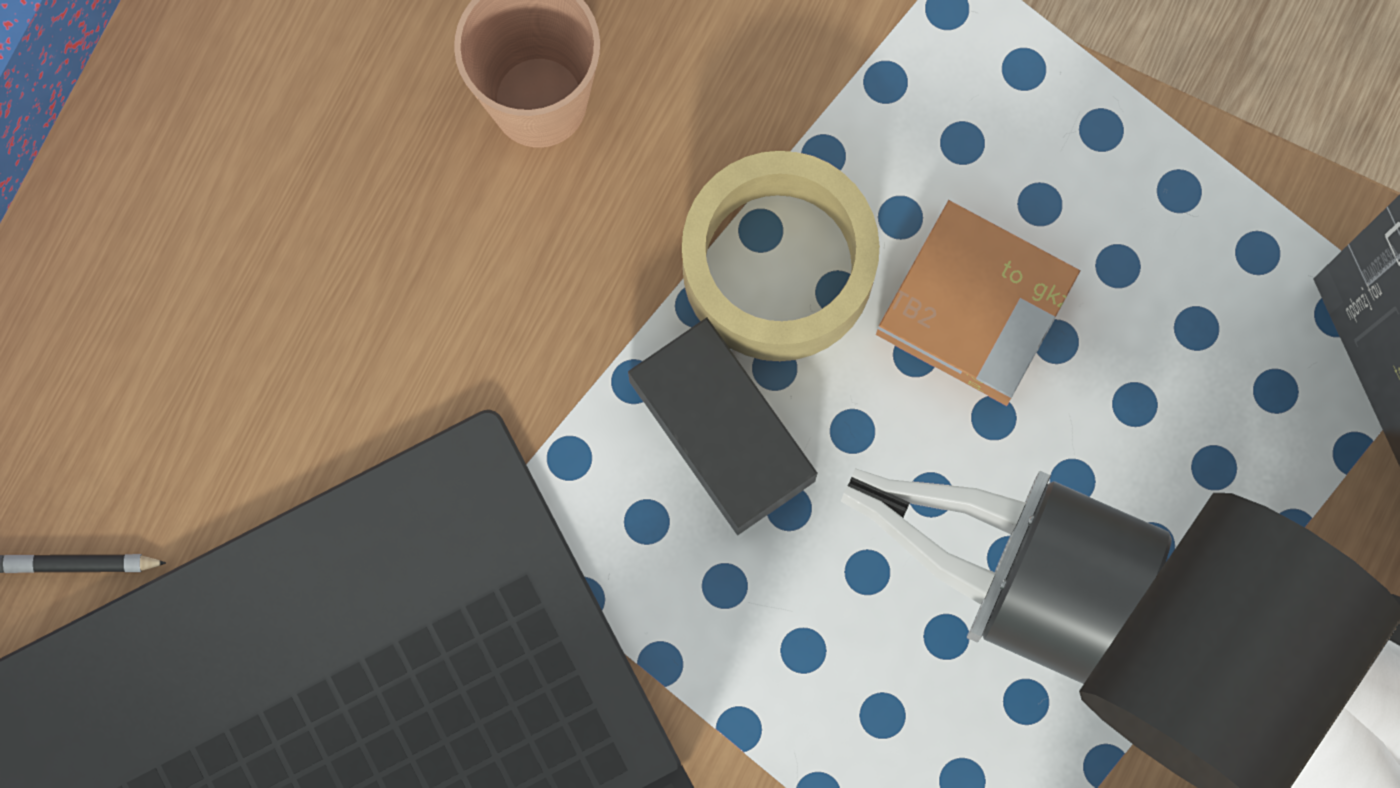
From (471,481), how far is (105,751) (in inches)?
8.95

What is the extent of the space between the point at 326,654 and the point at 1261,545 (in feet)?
1.80

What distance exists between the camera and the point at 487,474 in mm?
1462

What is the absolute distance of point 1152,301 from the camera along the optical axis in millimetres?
1488

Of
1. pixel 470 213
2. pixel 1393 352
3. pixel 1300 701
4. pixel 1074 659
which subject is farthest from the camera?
pixel 470 213

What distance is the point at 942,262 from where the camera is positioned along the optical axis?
4.806 ft

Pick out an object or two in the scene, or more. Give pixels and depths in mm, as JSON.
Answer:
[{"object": "box", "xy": [977, 302], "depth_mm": 1461}, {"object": "pen", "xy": [76, 563], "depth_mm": 1458}]

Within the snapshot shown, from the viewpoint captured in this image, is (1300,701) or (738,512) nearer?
(1300,701)

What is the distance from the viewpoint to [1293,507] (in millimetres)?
1470

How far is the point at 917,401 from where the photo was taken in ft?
4.85

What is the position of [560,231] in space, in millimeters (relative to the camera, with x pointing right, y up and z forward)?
(-73, 85, 1495)

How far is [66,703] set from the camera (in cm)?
144.3

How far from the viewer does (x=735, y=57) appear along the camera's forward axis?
1510 millimetres

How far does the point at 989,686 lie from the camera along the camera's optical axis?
1455 millimetres

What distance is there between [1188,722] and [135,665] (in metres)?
0.60

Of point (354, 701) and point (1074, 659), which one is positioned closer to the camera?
point (1074, 659)

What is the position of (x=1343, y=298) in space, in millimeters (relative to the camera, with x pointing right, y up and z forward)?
(325, 48, 1450)

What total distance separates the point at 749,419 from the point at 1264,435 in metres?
0.27
